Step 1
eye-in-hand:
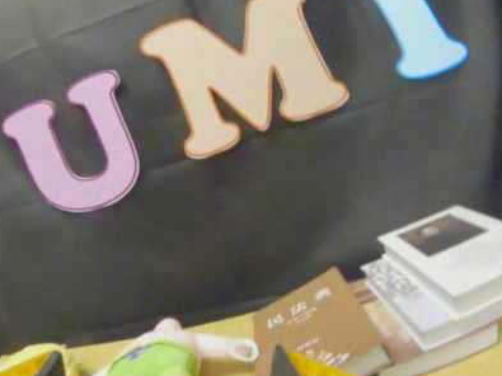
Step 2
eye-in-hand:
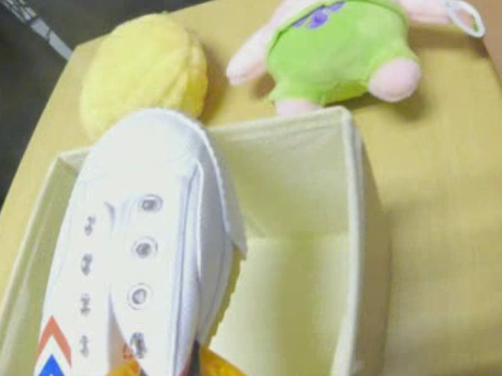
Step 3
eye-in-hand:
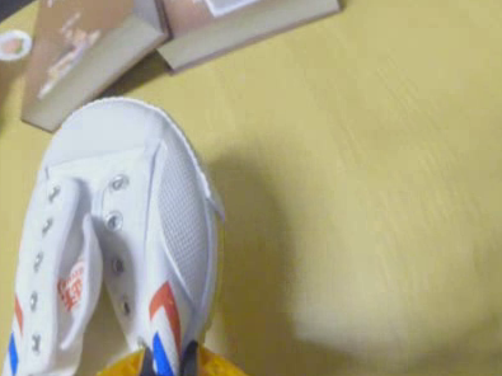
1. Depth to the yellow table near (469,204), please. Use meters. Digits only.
0.239
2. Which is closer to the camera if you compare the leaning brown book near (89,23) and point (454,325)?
point (454,325)
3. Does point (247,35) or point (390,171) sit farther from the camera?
point (247,35)
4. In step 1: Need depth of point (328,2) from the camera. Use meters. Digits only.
0.849
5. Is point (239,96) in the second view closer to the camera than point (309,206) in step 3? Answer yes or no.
no
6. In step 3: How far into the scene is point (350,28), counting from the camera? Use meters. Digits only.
0.317
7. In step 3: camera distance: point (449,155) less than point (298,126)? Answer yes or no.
yes
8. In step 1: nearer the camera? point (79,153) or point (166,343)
point (166,343)
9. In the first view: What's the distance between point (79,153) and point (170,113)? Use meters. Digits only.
0.243
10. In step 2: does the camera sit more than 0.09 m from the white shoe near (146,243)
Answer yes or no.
yes
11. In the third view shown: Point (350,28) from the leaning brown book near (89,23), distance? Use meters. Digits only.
0.229
